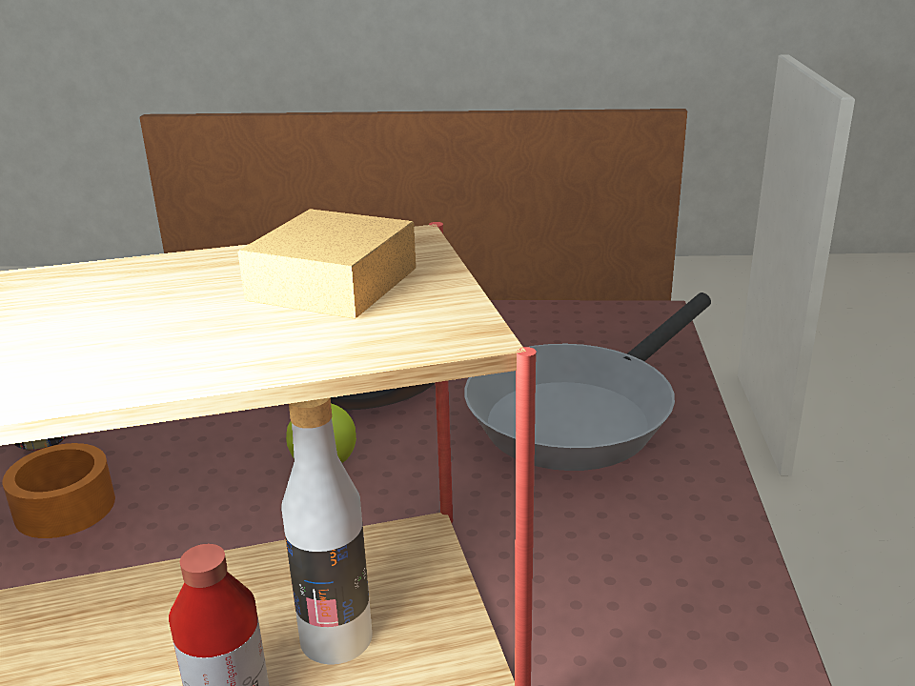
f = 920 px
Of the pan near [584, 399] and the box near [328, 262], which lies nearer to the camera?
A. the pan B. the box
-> B
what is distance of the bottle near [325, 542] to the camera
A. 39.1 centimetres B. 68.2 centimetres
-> B
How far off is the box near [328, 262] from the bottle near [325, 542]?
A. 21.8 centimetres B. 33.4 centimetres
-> A
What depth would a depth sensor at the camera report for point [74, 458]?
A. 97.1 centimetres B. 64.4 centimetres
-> A
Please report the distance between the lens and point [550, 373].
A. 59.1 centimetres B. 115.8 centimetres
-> B
